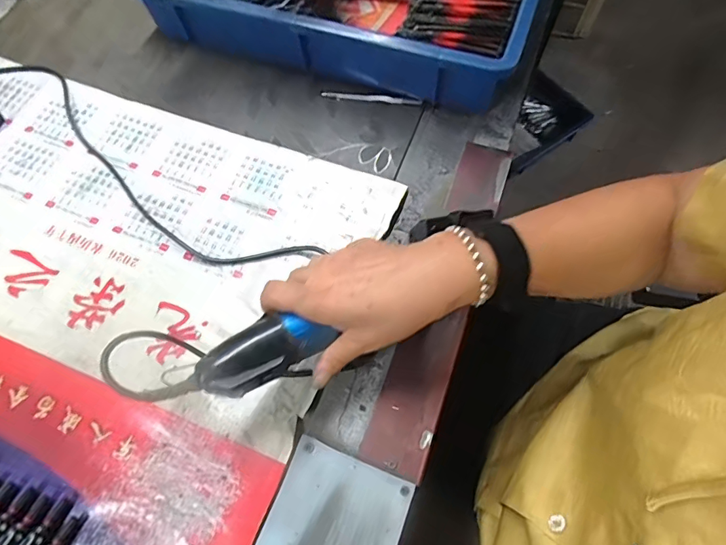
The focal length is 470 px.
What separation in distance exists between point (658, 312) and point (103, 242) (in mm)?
552

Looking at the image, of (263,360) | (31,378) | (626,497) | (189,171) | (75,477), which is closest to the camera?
(626,497)

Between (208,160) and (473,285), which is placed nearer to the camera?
(473,285)

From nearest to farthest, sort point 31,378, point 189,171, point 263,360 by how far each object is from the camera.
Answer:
point 263,360, point 31,378, point 189,171

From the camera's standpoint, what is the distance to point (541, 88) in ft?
4.249

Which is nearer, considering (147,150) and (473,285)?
(473,285)

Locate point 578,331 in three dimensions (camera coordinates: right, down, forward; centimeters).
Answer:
(27.3, 7.4, 59.1)

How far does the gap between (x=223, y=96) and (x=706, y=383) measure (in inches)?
19.88

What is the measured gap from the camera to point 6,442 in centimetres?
38.1

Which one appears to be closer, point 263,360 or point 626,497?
point 626,497

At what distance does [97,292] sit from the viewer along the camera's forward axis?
1.422 feet

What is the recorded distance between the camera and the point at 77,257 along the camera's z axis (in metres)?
0.450

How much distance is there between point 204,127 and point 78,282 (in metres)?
0.205

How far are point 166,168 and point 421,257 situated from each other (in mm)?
320

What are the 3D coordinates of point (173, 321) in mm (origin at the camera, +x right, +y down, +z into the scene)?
(-169, 44, 415)

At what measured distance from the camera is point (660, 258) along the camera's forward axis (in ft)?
1.088

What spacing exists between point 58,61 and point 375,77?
0.381 m

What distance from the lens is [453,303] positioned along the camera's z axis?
306 mm

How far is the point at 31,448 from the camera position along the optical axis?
377 millimetres

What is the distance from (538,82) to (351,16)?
896 millimetres

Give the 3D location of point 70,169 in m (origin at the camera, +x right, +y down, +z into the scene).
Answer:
(-0.311, -0.110, 0.496)

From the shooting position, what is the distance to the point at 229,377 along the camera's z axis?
31.4cm

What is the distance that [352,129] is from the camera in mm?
501
